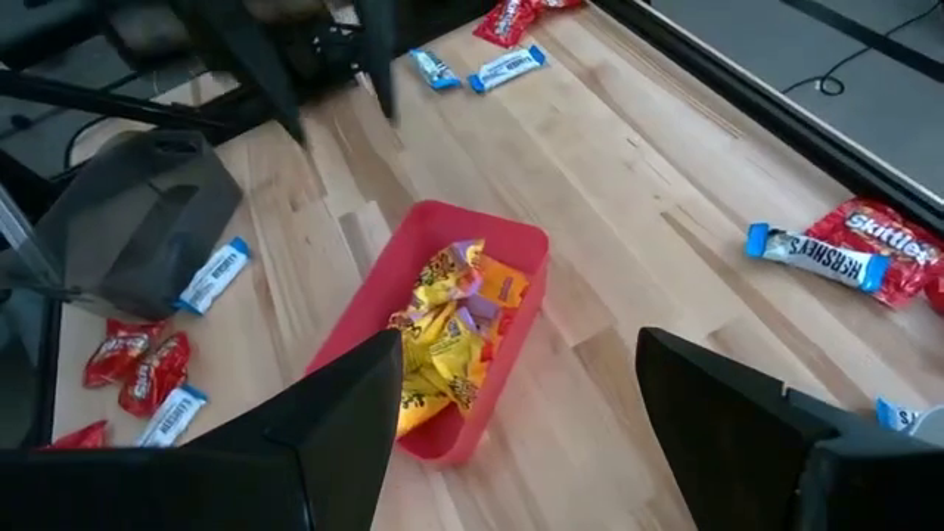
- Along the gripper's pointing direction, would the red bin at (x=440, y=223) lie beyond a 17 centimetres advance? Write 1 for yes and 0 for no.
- 1
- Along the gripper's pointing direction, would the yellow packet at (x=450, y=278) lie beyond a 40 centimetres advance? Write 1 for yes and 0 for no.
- 0
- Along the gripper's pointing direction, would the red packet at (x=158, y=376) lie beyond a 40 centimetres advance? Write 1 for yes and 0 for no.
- 0
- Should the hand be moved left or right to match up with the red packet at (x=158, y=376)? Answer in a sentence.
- It's left for the red packet at (x=158, y=376).
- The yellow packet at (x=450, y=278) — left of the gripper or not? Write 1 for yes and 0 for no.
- 1
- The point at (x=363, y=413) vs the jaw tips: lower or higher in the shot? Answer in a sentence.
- The point at (x=363, y=413) is lower in the shot.
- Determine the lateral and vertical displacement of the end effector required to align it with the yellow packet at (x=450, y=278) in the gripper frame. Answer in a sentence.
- It's 3.5 centimetres to the left and 8.8 centimetres down.
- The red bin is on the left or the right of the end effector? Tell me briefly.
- Looks like left.
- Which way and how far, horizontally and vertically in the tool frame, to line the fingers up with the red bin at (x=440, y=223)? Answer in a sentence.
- The sideways and vertical offset from the gripper's axis to the red bin at (x=440, y=223) is 4.6 centimetres to the left and 5.6 centimetres down.
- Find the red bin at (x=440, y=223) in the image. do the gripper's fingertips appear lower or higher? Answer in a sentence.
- The gripper's fingertips are lower in the image.
